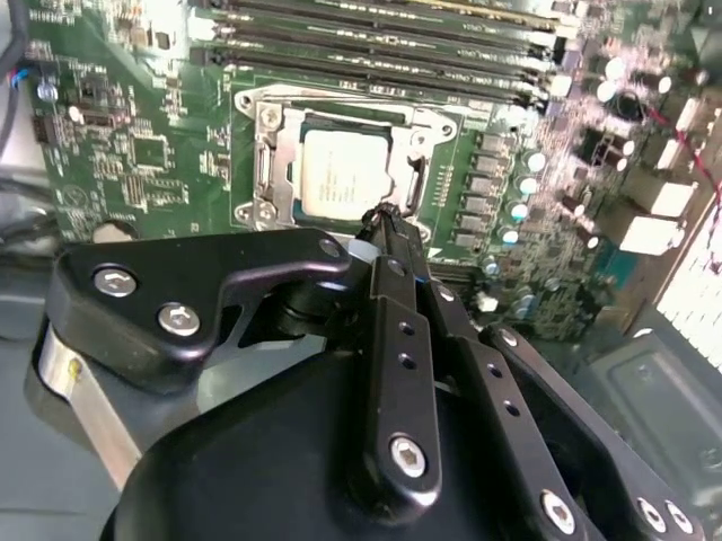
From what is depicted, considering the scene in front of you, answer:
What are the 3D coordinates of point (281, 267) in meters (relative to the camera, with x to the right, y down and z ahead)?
(-0.018, 0.000, 0.101)

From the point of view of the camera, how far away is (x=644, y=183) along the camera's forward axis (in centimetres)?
21.3

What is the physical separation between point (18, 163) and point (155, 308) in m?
0.222

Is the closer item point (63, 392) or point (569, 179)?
point (63, 392)

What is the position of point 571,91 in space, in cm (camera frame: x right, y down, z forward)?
(9.8, -8.1, 20.5)

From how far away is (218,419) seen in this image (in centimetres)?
6.6

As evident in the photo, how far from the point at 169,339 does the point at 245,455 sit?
22 millimetres

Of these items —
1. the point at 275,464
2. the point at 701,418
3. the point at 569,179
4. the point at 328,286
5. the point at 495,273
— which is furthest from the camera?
the point at 495,273

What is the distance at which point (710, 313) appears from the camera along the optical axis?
19.2 cm

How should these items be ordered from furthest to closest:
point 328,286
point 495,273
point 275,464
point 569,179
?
point 495,273 > point 569,179 > point 328,286 > point 275,464

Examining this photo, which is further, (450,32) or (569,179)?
(569,179)

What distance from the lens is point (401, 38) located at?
7.49 inches

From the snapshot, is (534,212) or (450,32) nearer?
(450,32)

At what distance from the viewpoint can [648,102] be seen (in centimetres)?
20.1

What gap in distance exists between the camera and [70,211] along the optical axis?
230 millimetres

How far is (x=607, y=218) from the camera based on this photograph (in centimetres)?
23.1

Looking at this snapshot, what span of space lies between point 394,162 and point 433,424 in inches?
6.23

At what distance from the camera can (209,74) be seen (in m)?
0.198

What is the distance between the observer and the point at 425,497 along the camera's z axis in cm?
6.1

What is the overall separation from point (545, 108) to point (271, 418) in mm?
180

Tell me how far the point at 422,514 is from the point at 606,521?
4.3 cm

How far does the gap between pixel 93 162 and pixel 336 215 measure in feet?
0.401

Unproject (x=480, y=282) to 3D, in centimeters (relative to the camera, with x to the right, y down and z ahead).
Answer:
(6.7, 0.9, 25.0)
